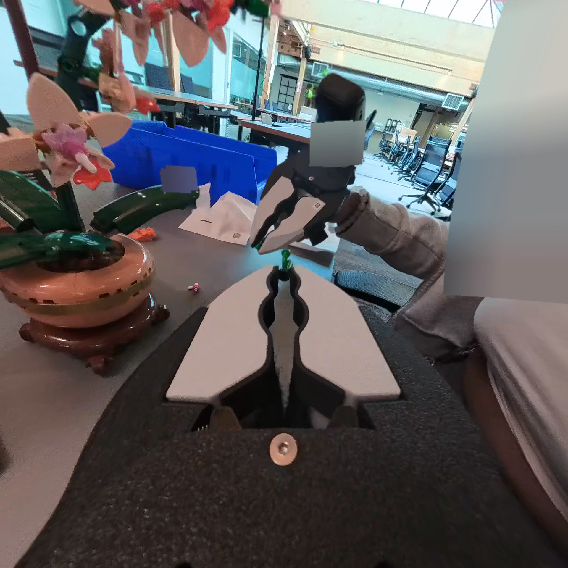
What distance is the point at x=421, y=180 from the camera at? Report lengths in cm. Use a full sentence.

From where the picture was taken, the point at x=421, y=180 is about 375.1 centimeters away.

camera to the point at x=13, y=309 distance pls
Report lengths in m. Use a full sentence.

The point at x=13, y=309 sits 0.198 meters from the camera.

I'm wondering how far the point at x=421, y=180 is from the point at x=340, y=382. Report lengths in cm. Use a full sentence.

Going straight from the point at x=340, y=382 to the point at x=421, y=180 covers 457.7 centimeters.

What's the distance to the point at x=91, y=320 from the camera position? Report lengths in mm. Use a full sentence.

The distance from the camera to the point at x=91, y=320 is 150 millimeters.

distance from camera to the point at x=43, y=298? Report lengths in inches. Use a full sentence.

The range from the camera to the point at x=43, y=298 is 5.2 inches.

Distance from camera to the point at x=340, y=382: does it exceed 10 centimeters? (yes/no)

No.

